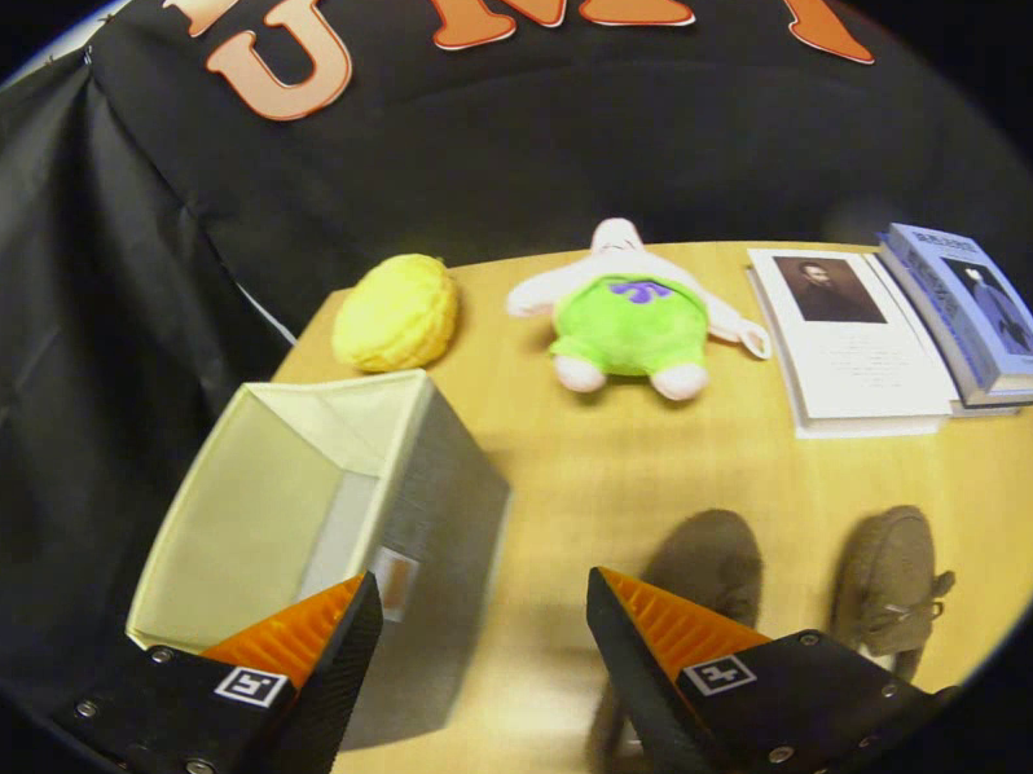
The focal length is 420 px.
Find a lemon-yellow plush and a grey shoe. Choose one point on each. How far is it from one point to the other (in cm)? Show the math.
Lemon-yellow plush: pixel (395, 320), depth ≈ 43.8 cm
Grey shoe: pixel (706, 563), depth ≈ 26.2 cm
Difference in the image plane ≈ 35.1 cm
Depth difference = 43.8 − 26.2 = 17.6 cm
Total distance = √(difference in the image plane² + depth difference²) = √(35.1² + 17.6²) = 39.3 cm
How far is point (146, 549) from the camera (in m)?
0.63
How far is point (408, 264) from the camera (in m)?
0.49
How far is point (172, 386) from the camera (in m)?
0.74
